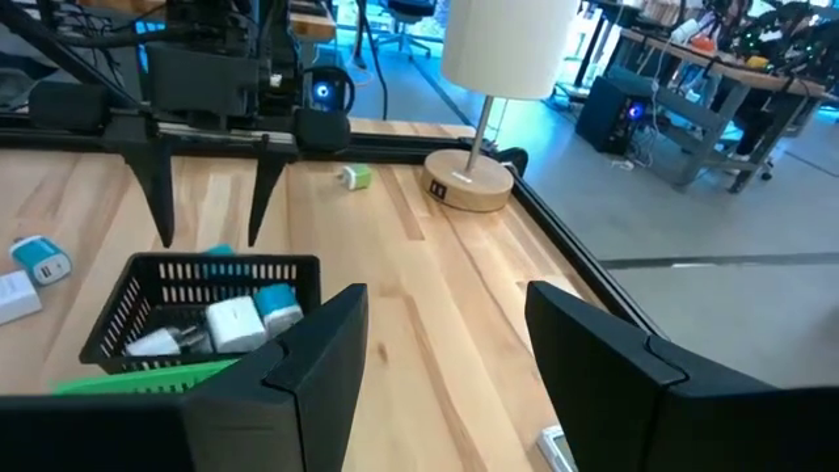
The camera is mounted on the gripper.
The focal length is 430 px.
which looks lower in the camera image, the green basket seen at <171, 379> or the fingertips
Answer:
The green basket seen at <171, 379> is lower in the camera image.
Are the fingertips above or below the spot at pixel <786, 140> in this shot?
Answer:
The fingertips appear below the spot at pixel <786, 140> in the shot.
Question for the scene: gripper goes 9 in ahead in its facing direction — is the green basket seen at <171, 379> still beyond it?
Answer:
Nope.
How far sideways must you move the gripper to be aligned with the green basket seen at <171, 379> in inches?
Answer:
For the green basket seen at <171, 379>: 6.7 in to the left.
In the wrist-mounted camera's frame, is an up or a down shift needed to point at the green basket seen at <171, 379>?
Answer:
It's down.
